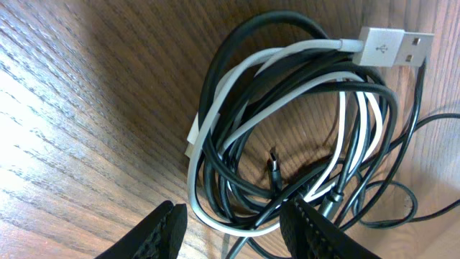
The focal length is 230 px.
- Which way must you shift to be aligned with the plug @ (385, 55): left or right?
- right
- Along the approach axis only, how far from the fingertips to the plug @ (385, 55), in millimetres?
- 28 millimetres
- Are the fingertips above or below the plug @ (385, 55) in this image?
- below
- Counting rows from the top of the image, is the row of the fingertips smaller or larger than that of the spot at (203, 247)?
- smaller
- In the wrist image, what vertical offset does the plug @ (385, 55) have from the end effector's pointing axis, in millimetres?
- up: 58 millimetres
